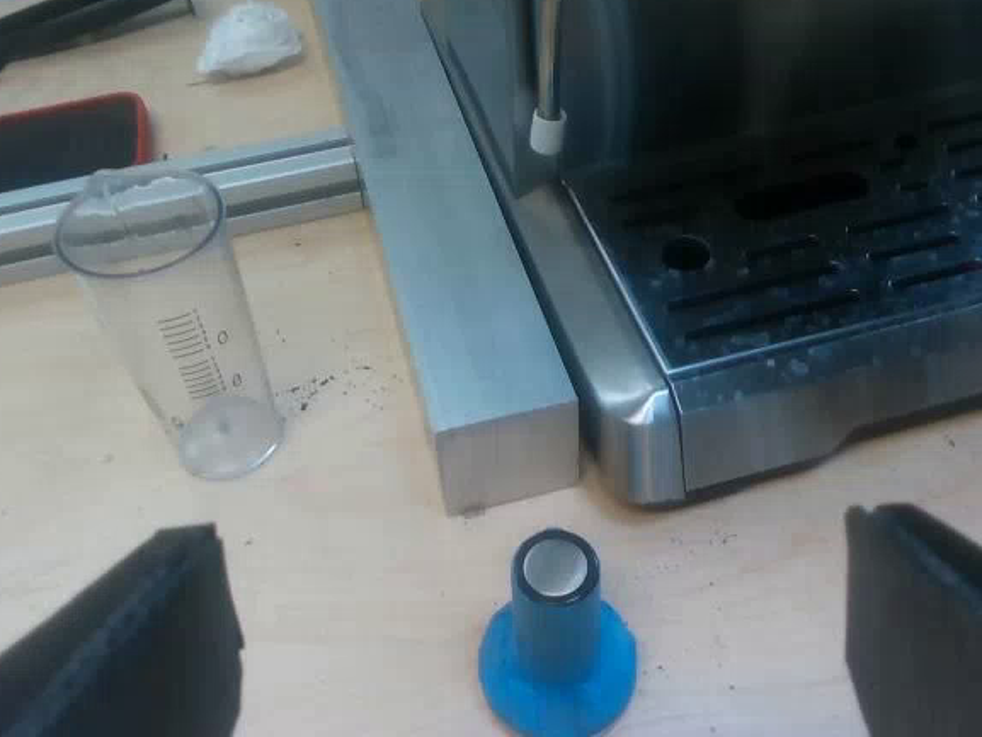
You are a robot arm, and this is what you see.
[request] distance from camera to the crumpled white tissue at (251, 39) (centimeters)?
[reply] 57.2 centimeters
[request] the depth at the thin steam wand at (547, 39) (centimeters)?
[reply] 36.7 centimeters
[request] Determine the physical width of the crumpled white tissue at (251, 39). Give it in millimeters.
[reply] 53 millimeters
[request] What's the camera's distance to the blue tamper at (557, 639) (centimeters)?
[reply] 30.0 centimeters
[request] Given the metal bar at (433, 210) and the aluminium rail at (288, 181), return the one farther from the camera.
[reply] The aluminium rail
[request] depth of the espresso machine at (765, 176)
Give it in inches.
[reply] 16.4 inches
